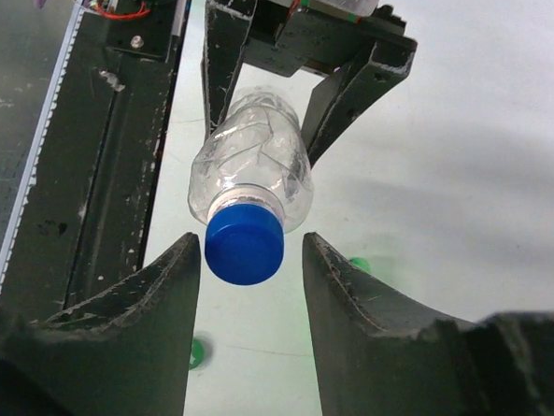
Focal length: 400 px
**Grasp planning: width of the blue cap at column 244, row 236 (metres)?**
0.028 m

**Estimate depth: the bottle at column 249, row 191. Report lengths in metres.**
0.161 m

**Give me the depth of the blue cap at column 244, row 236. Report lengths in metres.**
0.143 m

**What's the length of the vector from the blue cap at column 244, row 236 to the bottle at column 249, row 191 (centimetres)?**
2.4 cm

